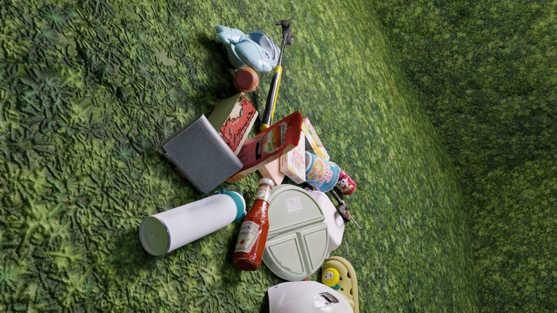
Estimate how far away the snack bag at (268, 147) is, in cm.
82.0
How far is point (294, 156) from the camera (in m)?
1.044
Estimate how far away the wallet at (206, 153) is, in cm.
75.4
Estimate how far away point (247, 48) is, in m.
0.940
